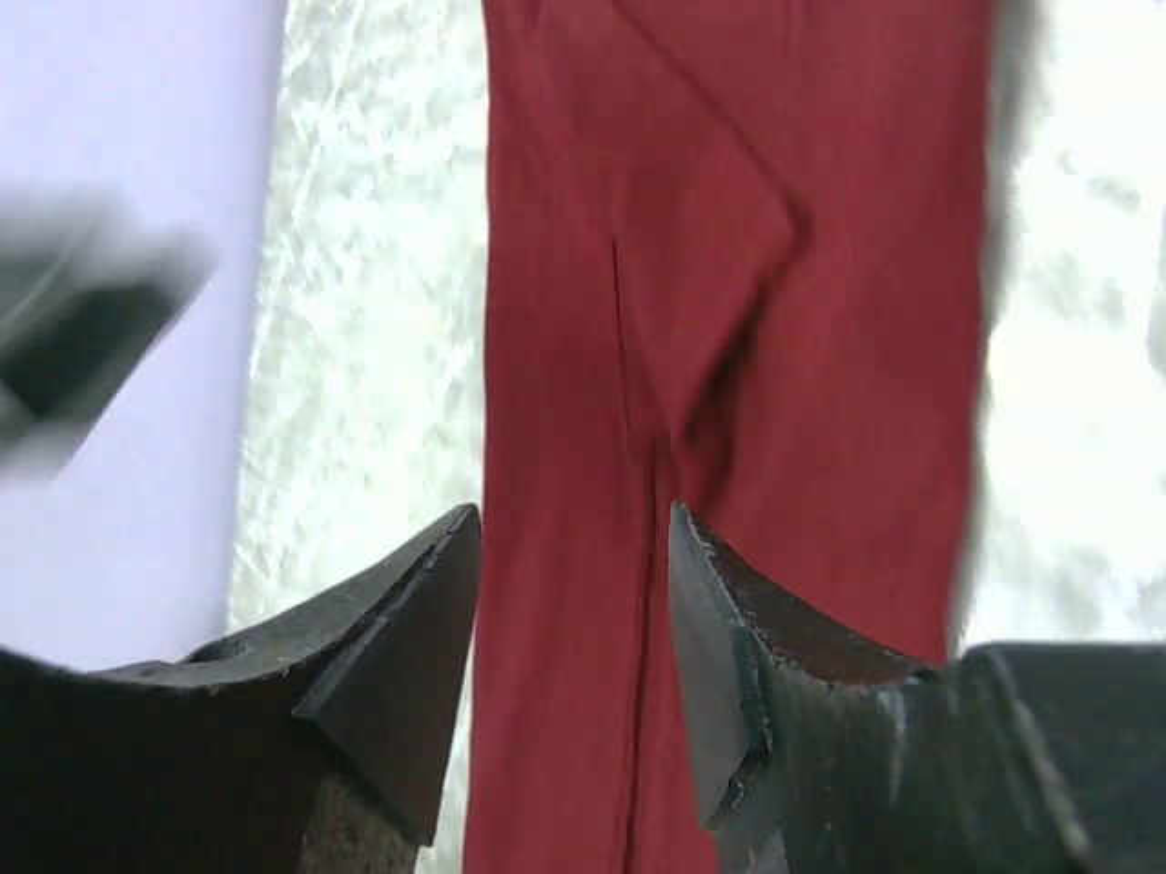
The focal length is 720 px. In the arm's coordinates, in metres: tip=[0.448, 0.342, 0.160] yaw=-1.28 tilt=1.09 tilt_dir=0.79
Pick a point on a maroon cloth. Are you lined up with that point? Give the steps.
Maroon cloth: pixel (735, 317)
Going straight down, the gripper lands at: (850, 491)
Offset right in the image ≈ -0.041 m
Offset up in the image ≈ 0.065 m
Image right, in the arm's axes = (cos(yaw), sin(yaw)) = (cos(-1.28), sin(-1.28)) = (0.287, -0.958)
Image up, in the arm's axes = (-sin(yaw), cos(yaw)) = (0.958, 0.287)
Move = offset right × image right + offset up × image up = -0.041 × (0.287, -0.958) + 0.065 × (0.958, 0.287) = (0.051, 0.058) m
New position = tip + move = (0.448, 0.342) + (0.051, 0.058) = (0.499, 0.400) m
Length of the move = √(0.051² + 0.058²) = 0.077 m
Lined up (within 0.02 m)? 0.077 ≥ 0.02, so no
